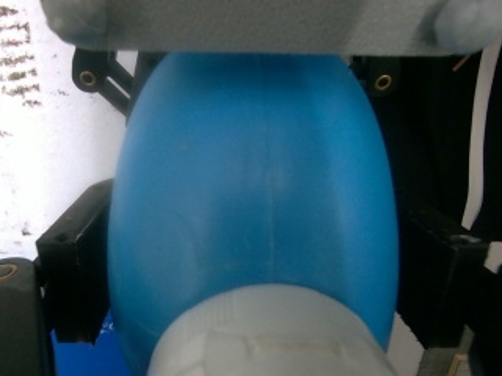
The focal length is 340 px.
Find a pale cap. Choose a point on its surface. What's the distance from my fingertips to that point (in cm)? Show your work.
Where the fingertips would meet: at (238, 210), depth ≈ 11.4 cm
Pale cap: at (269, 332), depth ≈ 5.2 cm
Forward = object depth - fingertip depth = 5.2 - 11.4 = -6.2 cm
Right of the fingertips ≈ 0.0 cm
Down from the fingertips ≈ 1.5 cm
Total distance = sqrt(forward^2 + right^2 + down^2) = sqrt((-6.2)^2 + 0.0^2 + 1.5^2) = 6.4 cm
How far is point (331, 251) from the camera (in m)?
0.063
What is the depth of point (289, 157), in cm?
6.4
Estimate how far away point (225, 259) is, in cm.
6.3
